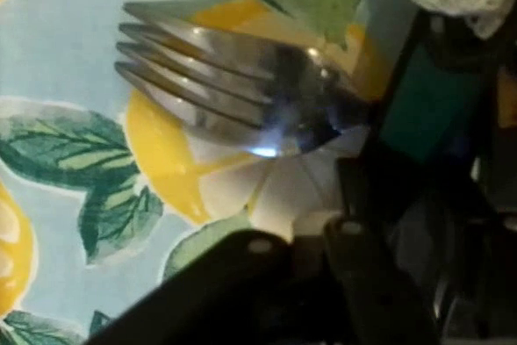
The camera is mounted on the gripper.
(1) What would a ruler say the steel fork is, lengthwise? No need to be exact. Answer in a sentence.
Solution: The overall length of the steel fork works out to 0.07 metres.
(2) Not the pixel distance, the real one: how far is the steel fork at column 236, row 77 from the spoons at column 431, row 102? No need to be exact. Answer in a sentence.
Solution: distance from the steel fork to the spoons is roughly 0.05 metres
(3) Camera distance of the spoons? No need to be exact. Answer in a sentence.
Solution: The range from the camera to the spoons is 0.15 metres.
